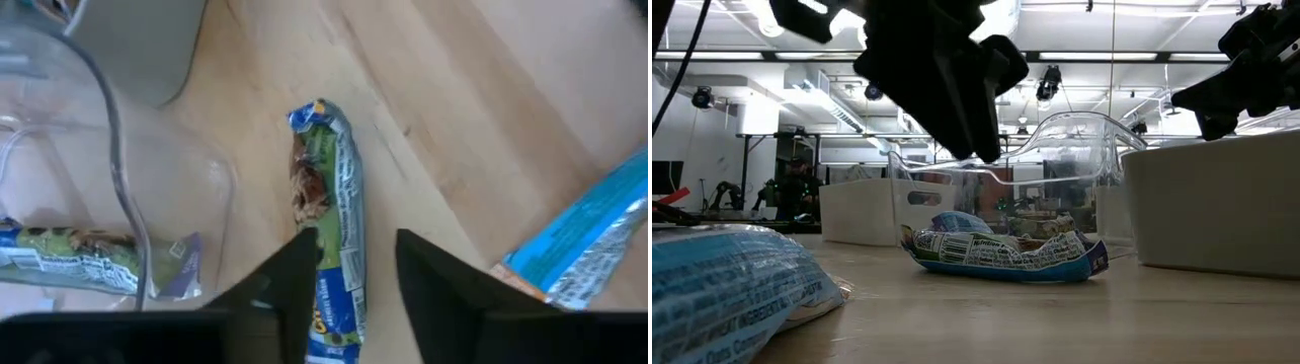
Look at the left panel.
The approach depth from the fingertips to the foil-wrapped granola bar at 334,238 is about 4 cm.
